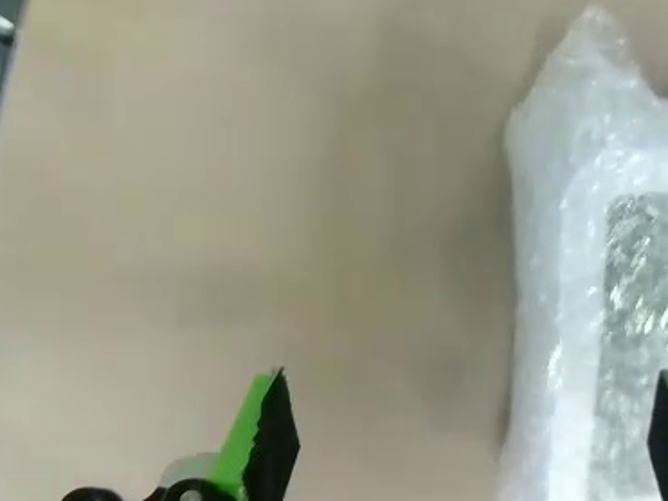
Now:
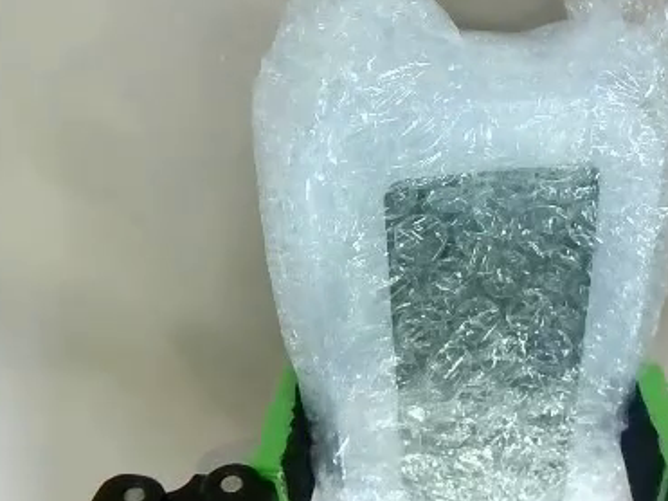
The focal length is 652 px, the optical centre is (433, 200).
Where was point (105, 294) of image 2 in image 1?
[340, 305]
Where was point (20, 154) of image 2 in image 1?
[272, 186]
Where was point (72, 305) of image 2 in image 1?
[306, 317]
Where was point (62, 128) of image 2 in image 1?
[317, 165]
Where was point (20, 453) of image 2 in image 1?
hidden
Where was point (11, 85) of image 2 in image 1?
[268, 127]
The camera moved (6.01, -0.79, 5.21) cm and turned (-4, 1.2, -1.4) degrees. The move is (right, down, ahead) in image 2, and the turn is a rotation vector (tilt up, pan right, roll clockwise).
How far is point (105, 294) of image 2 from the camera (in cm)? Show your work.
In image 1: (340, 305)
Lens distortion: too large to triangulate
Depth by eye ≈ 17.8 cm
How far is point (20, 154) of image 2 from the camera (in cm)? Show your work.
In image 1: (272, 186)
Lens distortion: too large to triangulate
Depth by eye ≈ 16.1 cm
